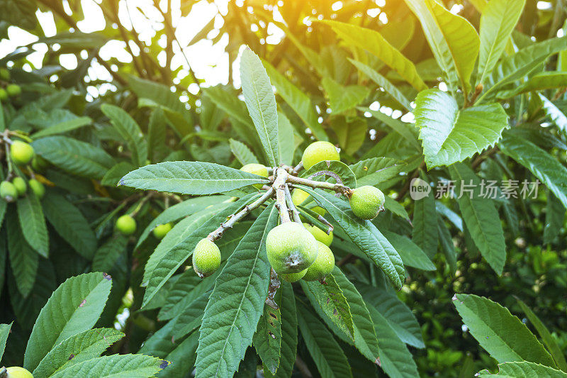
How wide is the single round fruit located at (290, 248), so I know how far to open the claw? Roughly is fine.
roughly 32 millimetres
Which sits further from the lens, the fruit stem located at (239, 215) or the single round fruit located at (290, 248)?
The fruit stem, by depth.
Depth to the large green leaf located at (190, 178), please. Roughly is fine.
Somewhere near 362 millimetres.
